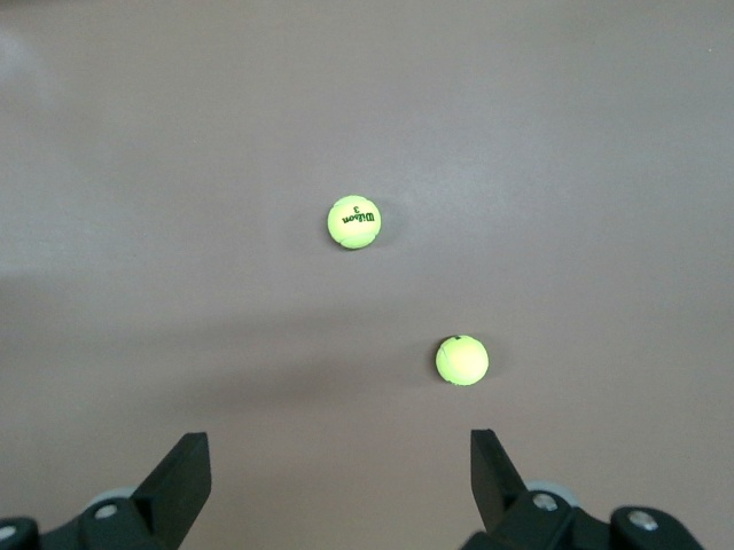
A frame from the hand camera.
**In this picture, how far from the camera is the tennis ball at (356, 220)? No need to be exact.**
0.55 m

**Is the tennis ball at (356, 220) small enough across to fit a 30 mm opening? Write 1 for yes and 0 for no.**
0

